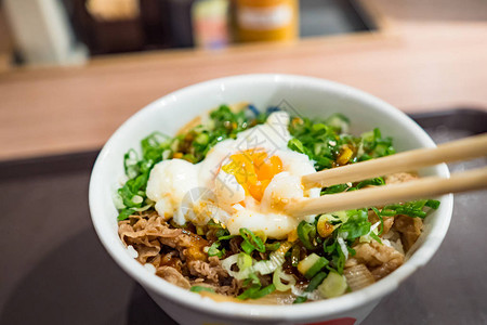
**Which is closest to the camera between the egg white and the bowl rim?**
The bowl rim.

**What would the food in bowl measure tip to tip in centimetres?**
Roughly 13cm.

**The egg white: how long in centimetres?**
Roughly 7cm.

